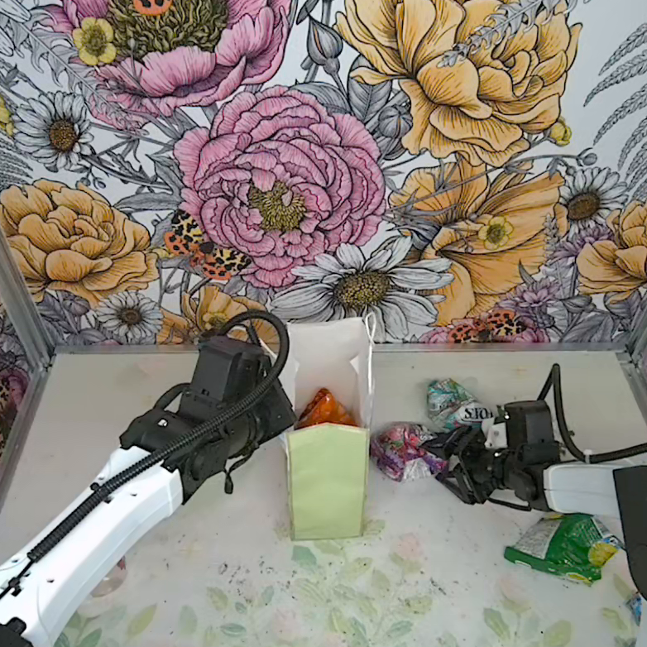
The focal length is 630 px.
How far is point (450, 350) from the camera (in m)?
1.287
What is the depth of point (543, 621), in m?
0.896
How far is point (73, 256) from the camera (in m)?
1.110
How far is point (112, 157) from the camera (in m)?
0.973
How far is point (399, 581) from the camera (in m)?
0.932
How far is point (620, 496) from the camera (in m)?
0.591
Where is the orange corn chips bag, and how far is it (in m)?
(323, 408), 0.990 m
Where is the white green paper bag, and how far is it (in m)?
(329, 464), 0.810 m
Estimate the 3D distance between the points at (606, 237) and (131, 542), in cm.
95.7
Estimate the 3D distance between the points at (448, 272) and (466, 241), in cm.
6.8
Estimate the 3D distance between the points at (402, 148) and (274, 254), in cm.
28.2
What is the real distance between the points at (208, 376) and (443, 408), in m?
0.590
